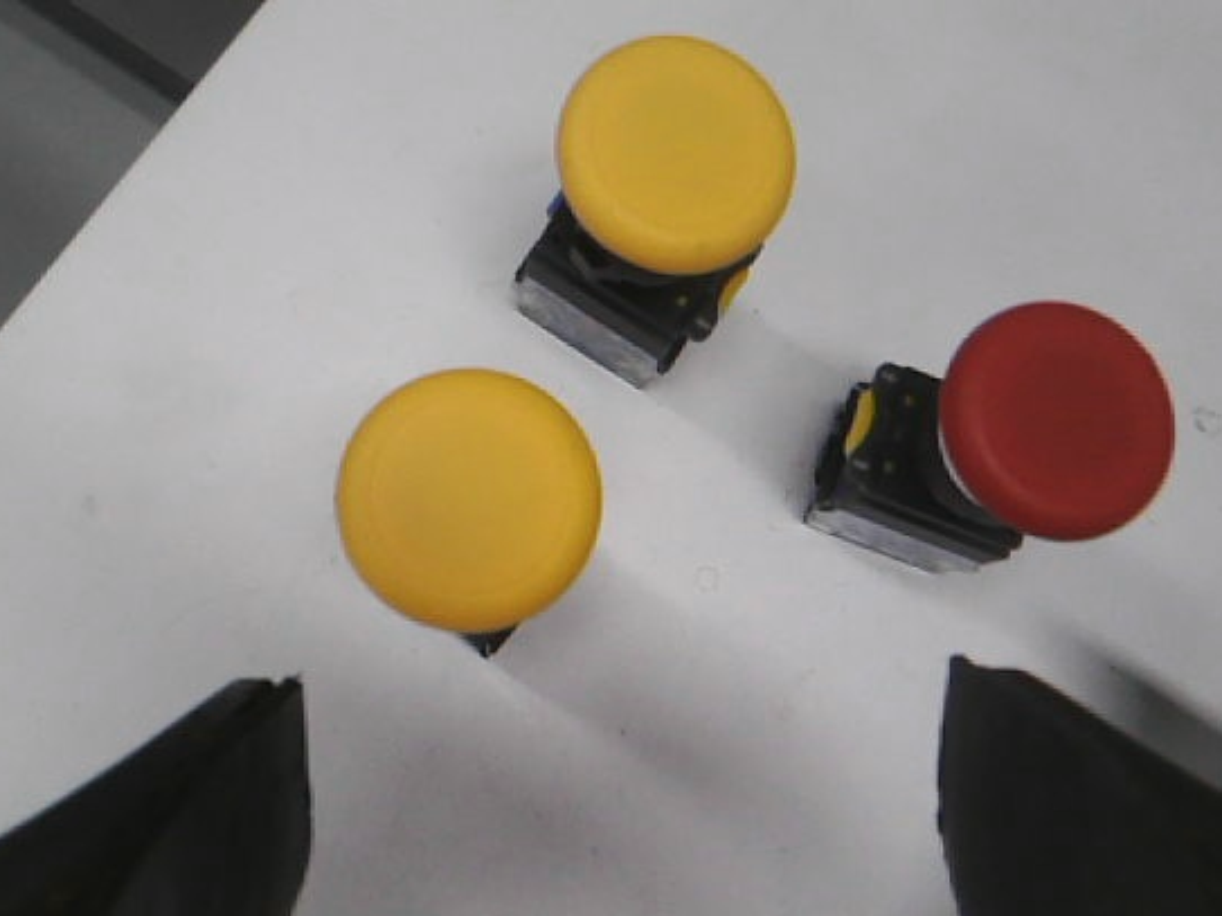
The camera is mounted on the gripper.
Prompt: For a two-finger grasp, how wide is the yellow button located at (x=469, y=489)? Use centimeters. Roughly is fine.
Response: 4cm

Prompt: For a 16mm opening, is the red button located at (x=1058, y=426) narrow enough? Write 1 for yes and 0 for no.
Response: 0

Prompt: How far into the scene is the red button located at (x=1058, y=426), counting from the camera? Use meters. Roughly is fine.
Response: 0.17m

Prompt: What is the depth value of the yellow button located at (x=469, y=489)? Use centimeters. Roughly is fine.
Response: 16cm

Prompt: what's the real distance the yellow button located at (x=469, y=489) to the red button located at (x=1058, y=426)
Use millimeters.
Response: 92mm

